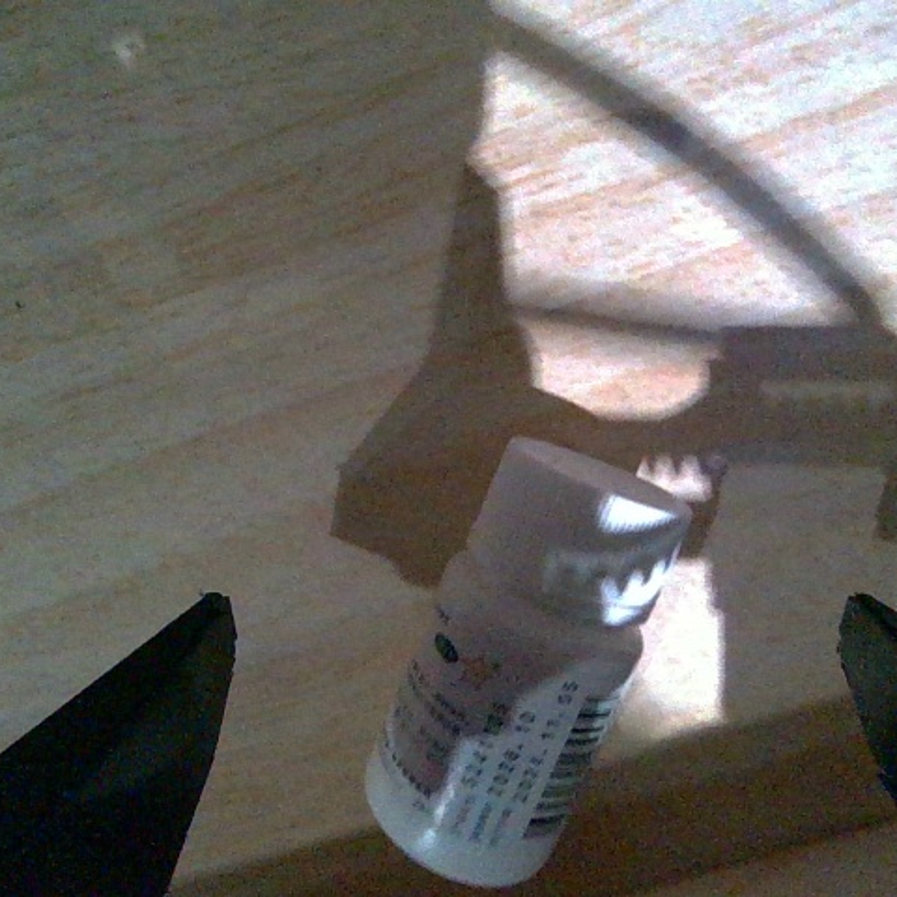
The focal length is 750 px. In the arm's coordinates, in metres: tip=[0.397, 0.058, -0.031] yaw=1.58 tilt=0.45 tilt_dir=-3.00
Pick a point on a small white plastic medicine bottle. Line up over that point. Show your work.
Small white plastic medicine bottle: at (518, 711)
Spot straight below the gripper: (529, 624)
Gap right in the image ≈ -0.001 m
Gap up in the image ≈ -0.008 m
Image right, in the arm's axes = (cos(yaw), sin(yaw)) = (cos(1.58), sin(1.58)) = (-0.009, 1.000)
Image up, in the arm's axes = (-sin(yaw), cos(yaw)) = (-1.000, -0.009)
Move = gap right * image right + gap up * image up = -0.001 * (-0.009, 1.000) + (-0.008) * (-1.000, -0.009) = (0.008, -0.001) m
New position = tip + move = (0.397, 0.058) + (0.008, -0.001) = (0.405, 0.057) m
Length of the move = sqrt(0.008^2 + (-0.001)^2) = 0.008 m
Already lined up (within 0.02 m)? 0.008 < 0.02, so yes
